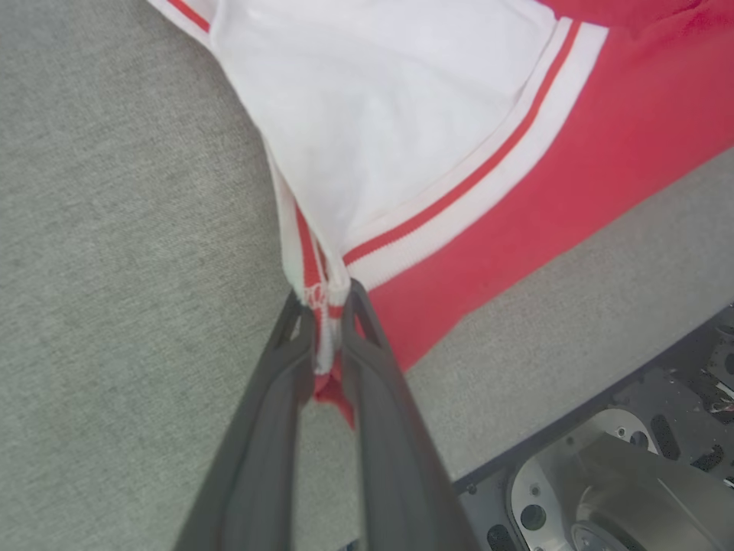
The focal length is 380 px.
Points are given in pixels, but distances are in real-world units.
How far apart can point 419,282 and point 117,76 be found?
145 millimetres

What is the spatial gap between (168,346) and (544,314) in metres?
0.164

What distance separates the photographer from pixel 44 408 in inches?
5.18

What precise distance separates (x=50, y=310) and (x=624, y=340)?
25.5cm

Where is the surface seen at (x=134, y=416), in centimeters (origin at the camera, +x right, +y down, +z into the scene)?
(-9.0, 5.5, 13.9)

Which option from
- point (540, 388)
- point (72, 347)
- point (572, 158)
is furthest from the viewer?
point (540, 388)

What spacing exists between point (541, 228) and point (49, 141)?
20.1 cm

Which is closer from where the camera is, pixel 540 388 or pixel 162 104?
pixel 162 104

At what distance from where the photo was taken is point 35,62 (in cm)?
13.1

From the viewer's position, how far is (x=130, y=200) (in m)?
0.137

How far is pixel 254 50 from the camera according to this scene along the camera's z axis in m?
0.128

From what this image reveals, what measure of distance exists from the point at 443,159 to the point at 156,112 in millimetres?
115

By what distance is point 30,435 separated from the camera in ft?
0.429

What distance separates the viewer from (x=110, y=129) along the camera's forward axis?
5.34 inches

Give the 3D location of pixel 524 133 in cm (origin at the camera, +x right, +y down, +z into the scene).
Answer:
(6.4, -5.8, 15.2)

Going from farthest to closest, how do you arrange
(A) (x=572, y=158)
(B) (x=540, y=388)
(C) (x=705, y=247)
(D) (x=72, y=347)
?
(C) (x=705, y=247)
(B) (x=540, y=388)
(A) (x=572, y=158)
(D) (x=72, y=347)

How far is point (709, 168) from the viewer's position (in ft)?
0.658

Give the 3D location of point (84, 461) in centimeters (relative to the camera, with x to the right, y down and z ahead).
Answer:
(-10.9, 7.2, 13.6)

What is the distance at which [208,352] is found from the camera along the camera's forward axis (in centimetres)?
14.4

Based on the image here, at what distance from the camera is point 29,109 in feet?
0.428

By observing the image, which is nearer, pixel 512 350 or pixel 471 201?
pixel 471 201

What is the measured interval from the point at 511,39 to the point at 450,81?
0.034 m

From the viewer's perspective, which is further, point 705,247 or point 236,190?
point 705,247
